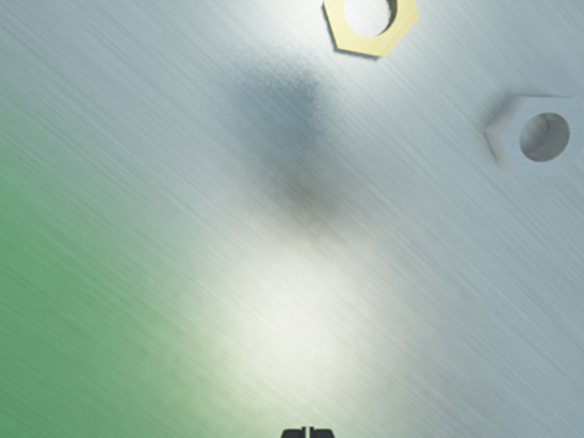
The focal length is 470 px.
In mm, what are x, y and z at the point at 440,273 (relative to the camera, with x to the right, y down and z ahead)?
(59, 21, 183)

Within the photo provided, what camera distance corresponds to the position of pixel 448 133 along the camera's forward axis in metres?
0.165

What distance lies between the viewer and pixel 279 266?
184mm

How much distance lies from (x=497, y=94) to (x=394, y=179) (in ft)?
0.149

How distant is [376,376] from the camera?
0.200 m

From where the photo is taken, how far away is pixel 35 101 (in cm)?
16.6

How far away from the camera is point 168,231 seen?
181mm

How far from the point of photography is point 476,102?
161 millimetres

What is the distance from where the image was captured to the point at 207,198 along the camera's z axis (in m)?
0.176

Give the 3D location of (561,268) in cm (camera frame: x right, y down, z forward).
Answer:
(10.6, 1.9, 18.1)

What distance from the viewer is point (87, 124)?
0.552 ft

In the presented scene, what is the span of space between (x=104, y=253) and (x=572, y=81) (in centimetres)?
18.2

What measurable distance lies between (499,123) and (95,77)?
13.9 centimetres

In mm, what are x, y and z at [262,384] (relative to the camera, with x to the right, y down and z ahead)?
(-13, 71, 203)

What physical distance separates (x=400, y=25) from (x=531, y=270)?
4.25 inches

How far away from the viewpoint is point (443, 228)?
0.177m
